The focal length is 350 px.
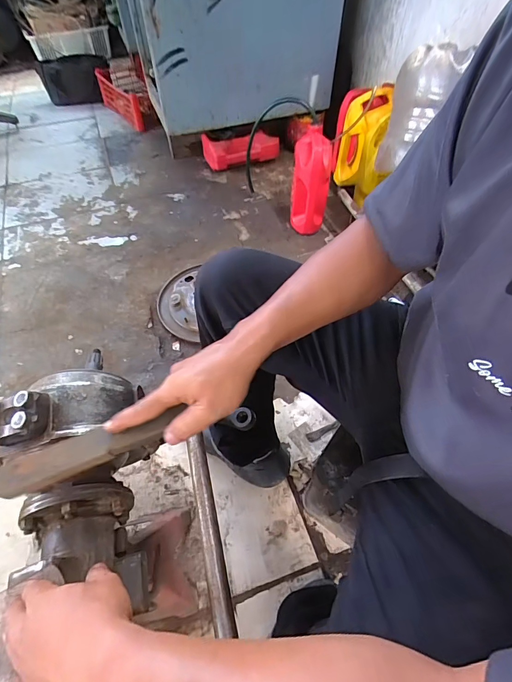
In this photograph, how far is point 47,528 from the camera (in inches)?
15.53

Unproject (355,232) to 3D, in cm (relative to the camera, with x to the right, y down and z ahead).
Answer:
(10.5, -11.6, 37.6)

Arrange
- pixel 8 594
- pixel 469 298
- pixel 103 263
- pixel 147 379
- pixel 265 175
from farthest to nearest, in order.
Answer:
pixel 265 175, pixel 103 263, pixel 147 379, pixel 8 594, pixel 469 298

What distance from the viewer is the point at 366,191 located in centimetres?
107.8

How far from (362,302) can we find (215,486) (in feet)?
1.73

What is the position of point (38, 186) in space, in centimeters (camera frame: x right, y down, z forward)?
(-82.2, -58.3, 134.0)

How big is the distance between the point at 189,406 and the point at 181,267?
80.0 cm

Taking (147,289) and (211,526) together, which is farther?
(147,289)

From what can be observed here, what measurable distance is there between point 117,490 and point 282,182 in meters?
1.18

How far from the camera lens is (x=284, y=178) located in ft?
4.26

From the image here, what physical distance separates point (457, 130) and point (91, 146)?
5.417 feet

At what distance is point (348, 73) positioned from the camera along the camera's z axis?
1.04m

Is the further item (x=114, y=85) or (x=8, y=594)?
(x=114, y=85)

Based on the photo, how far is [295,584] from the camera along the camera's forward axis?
0.63 meters

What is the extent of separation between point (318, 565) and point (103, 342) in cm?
70.9

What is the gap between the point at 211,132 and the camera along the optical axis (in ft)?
4.02

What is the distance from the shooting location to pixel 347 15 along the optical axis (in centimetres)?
94.8

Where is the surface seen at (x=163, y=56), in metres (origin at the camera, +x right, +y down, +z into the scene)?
(-0.244, -0.756, 0.941)

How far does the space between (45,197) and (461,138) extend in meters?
1.46

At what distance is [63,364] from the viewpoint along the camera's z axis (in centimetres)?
87.9

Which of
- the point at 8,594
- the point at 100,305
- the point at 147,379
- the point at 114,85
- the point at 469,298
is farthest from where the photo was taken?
the point at 114,85

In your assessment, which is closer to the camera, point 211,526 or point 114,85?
point 211,526

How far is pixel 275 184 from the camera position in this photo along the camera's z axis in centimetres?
128.8
